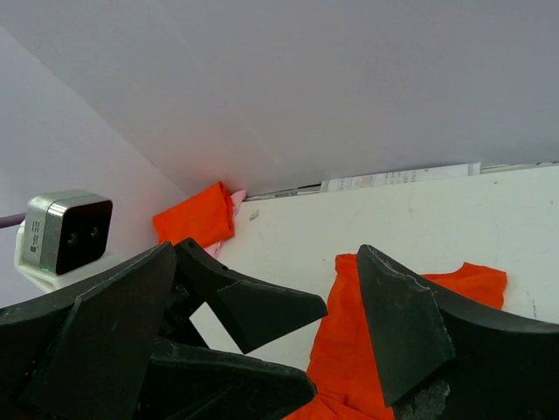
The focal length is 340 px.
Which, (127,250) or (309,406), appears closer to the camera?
(309,406)

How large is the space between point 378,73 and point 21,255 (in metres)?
0.510

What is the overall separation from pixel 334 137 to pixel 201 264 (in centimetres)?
48.4

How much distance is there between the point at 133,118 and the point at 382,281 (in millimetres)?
858

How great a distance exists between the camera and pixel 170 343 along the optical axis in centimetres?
16.3

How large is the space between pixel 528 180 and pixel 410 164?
0.198m

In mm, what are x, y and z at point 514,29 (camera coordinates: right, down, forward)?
(288, -228, 416)

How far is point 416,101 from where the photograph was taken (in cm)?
54.3

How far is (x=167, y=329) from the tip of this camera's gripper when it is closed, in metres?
0.119

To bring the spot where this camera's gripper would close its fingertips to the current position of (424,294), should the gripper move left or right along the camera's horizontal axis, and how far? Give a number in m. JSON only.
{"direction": "right", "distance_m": 0.046}

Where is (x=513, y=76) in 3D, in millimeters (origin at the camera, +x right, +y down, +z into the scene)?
(318, -188, 460)

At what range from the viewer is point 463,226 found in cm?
51.5

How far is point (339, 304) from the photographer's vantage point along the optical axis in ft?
1.753

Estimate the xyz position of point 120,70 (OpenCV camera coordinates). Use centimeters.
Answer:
(-33.7, -30.5, 71.4)

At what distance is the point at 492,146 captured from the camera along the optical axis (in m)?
0.559

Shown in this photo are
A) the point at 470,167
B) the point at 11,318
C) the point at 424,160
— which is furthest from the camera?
the point at 424,160

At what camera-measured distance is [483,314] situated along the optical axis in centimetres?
7.8

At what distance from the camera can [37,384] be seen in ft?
0.216

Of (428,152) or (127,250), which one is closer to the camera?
(428,152)

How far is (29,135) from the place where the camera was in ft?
2.441

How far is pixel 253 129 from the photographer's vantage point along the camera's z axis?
2.378ft

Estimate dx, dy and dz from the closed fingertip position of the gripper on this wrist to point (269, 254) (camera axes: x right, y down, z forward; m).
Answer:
(-0.015, 0.065, 0.575)

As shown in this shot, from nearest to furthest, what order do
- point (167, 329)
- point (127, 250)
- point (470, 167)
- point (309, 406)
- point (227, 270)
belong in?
point (167, 329)
point (227, 270)
point (309, 406)
point (470, 167)
point (127, 250)

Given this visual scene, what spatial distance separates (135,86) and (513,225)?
0.752 metres

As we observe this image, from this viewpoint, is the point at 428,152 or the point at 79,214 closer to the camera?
the point at 79,214

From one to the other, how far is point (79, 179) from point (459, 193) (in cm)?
82.4

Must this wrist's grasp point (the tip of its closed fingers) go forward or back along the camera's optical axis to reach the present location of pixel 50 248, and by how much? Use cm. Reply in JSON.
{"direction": "forward", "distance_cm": 3.4}
